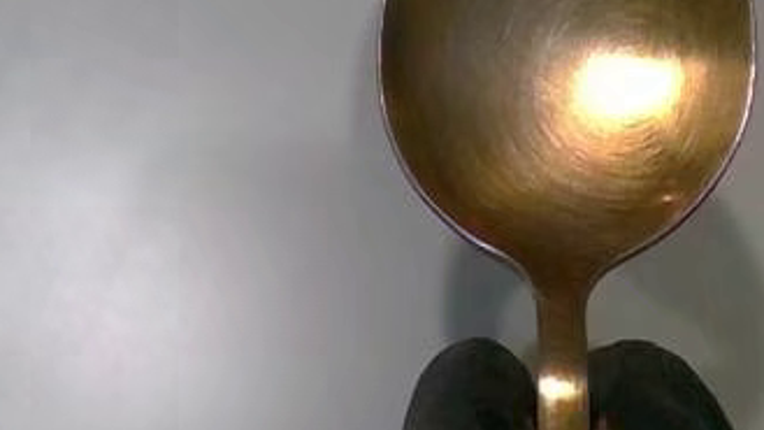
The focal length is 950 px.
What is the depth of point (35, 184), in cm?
14.1
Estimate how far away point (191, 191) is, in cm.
14.2
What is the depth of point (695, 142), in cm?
11.0
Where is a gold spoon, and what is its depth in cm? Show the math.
Location: (565, 52)
Edge pixels: (387, 117), (686, 217)
Size in the image = √((686 − 387)² + (217 − 117)²) = 315 px
True size ≈ 3.7 cm
Depth = focal length × true size ÷ size in the image = 950 × 3.7 ÷ 315 = 11.2 cm
